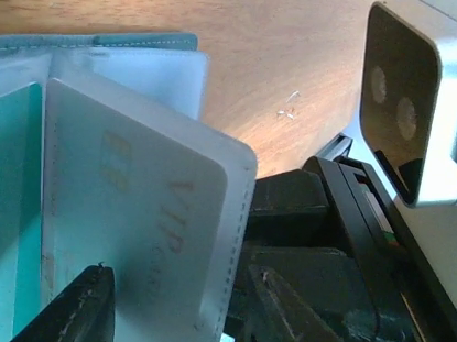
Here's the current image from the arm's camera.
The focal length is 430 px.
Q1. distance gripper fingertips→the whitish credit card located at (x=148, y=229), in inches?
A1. approx. 0.8 inches

